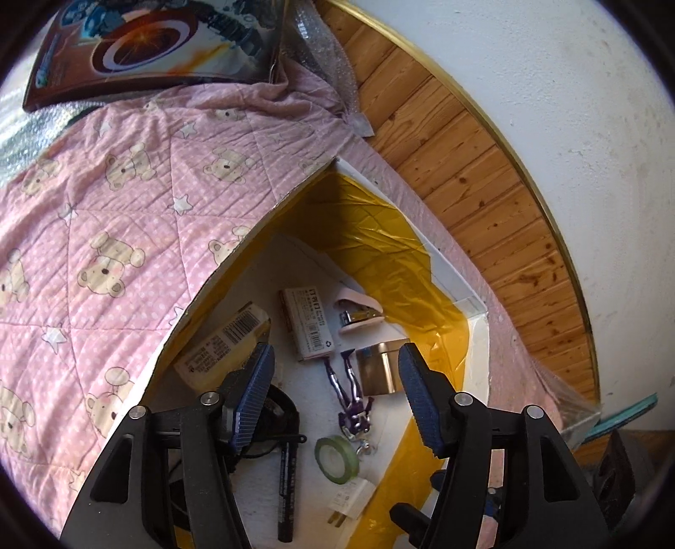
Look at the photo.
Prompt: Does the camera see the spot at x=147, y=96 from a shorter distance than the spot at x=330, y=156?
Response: yes

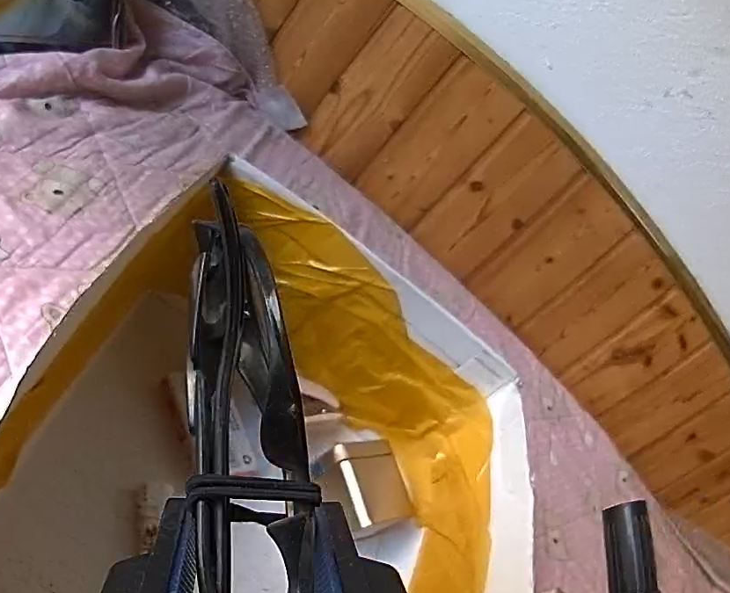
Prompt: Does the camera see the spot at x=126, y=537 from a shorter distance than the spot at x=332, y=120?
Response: yes

